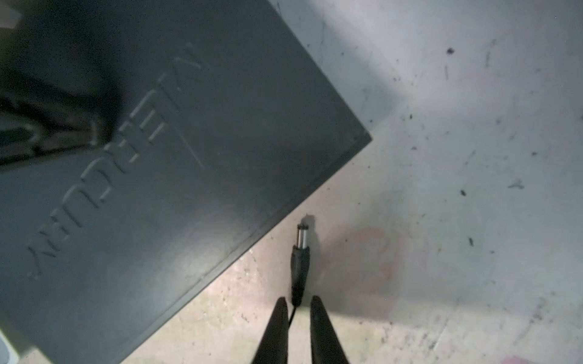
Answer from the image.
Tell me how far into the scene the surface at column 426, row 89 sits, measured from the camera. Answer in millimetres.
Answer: Approx. 82 millimetres.
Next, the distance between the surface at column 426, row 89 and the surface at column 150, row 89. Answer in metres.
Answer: Approx. 0.102 metres.
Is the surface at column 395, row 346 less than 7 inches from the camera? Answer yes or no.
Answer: Yes.
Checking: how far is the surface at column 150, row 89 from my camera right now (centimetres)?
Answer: Approx. 6.9 centimetres.
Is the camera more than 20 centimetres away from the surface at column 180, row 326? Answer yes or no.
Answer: No.
